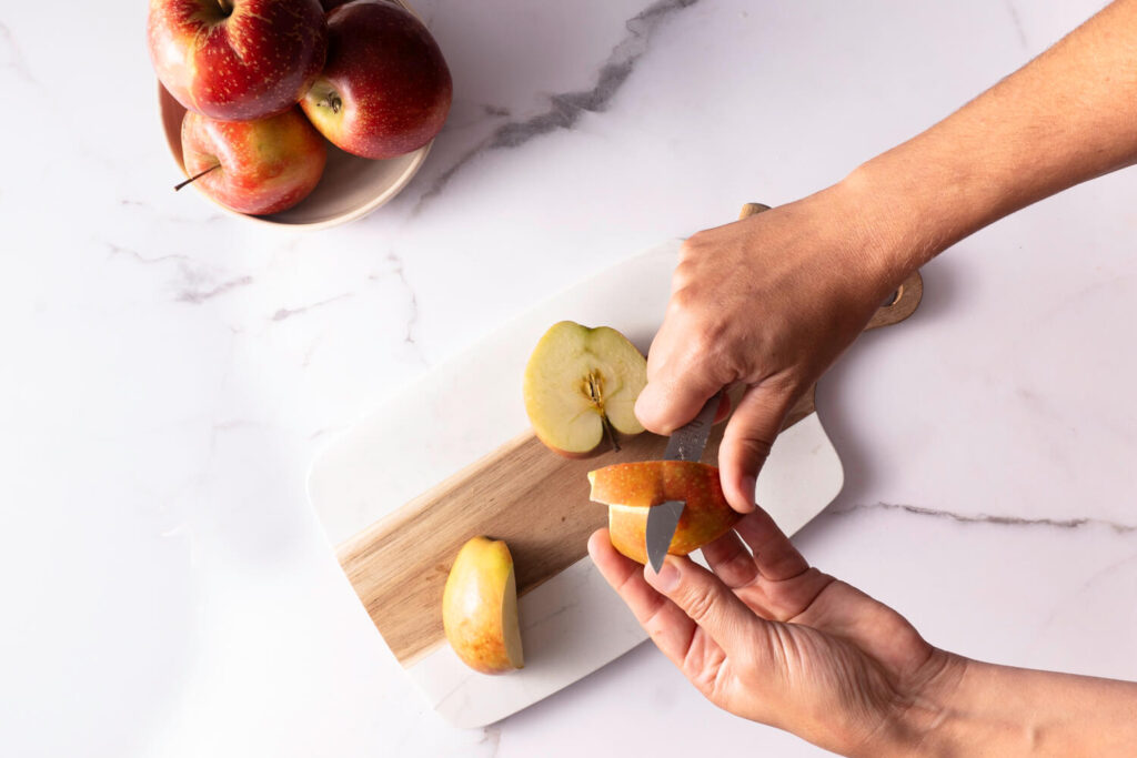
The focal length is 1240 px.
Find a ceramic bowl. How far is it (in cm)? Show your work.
Pixel: (333, 188)
Edge pixels: (168, 142), (394, 194)
Size in pixels = sqrt((394 - 168)**2 + (194 - 142)**2) = 232 px
Actual size ~ 13.8 cm
Distance = focal length * actual size / size in pixels = 1240 * 13.8 / 232 = 73.8 cm
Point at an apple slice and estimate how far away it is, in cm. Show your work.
Pixel: (656, 491)
Edge pixels: (589, 495), (741, 515)
Size in pixels = sqrt((741 - 589)**2 + (515 - 495)**2) = 153 px
Actual size ~ 7.9 cm
Distance = focal length * actual size / size in pixels = 1240 * 7.9 / 153 = 64.0 cm
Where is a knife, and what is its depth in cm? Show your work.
Pixel: (684, 452)
Edge pixels: (654, 567), (760, 202)
Size in pixels = sqrt((760 - 654)**2 + (567 - 202)**2) = 380 px
Actual size ~ 19.8 cm
Distance = focal length * actual size / size in pixels = 1240 * 19.8 / 380 = 64.6 cm
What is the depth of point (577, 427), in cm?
71.0
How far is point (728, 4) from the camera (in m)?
0.77
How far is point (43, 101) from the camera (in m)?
0.77
